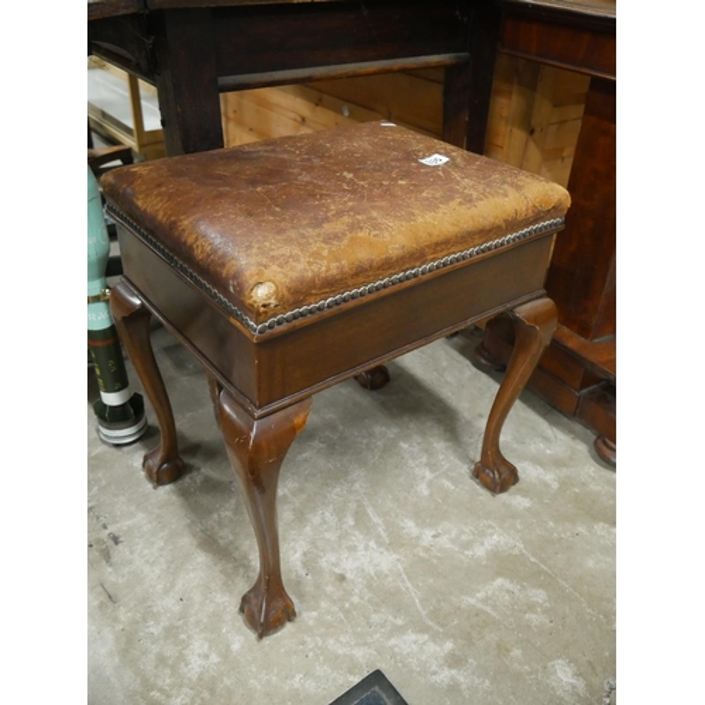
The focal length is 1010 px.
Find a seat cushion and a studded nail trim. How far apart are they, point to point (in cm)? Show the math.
Seat cushion: at (326, 215), depth ≈ 114.5 cm
Studded nail trim: at (322, 302), depth ≈ 109.6 cm
Gap in the image plane ≈ 10.1 cm
Depth gap = 114.5 − 109.6 = 4.9 cm
Distance = √(gap in the image plane² + depth gap²) = √(10.1² + 4.9²) = 11.2 cm
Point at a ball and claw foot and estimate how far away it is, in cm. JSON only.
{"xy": [267, 609], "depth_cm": 131.0}
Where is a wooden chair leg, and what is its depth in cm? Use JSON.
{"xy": [260, 499], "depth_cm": 118.7}
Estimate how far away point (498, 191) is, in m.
1.25
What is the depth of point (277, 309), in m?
1.06
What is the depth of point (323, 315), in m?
1.11
